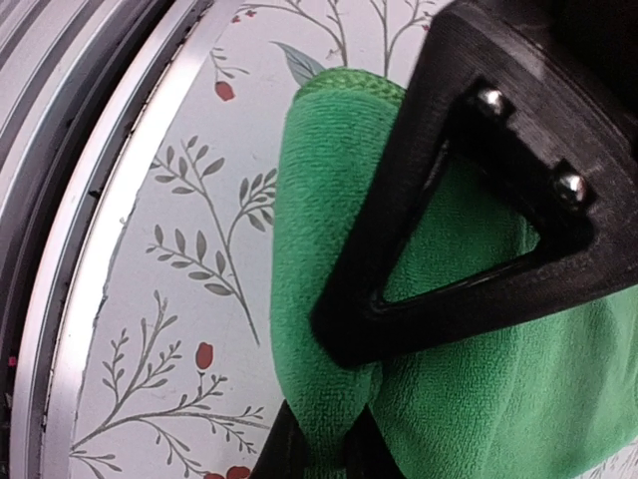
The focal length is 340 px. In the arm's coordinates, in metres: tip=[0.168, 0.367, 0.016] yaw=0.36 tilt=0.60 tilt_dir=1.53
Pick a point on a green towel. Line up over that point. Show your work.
Green towel: at (532, 399)
Where the gripper would land: (325, 411)
Offset right in the image ≈ 0.085 m
Offset up in the image ≈ -0.013 m (measured in the arm's xy plane; from this camera angle, the point appears above the landing spot)
Image right, in the arm's axes = (cos(yaw), sin(yaw)) = (cos(0.36), sin(0.36)) = (0.936, 0.352)
Image up, in the arm's axes = (-sin(yaw), cos(yaw)) = (-0.352, 0.936)
Move = offset right × image right + offset up × image up = 0.085 × (0.936, 0.352) + (-0.013) × (-0.352, 0.936) = (0.084, 0.018) m
Target = tip + move = (0.168, 0.367) + (0.084, 0.018) = (0.252, 0.385) m
Distance to move = √(0.084² + 0.018²) = 0.086 m
Lined up already (within 0.02 m)? 0.086 ≥ 0.02, so no
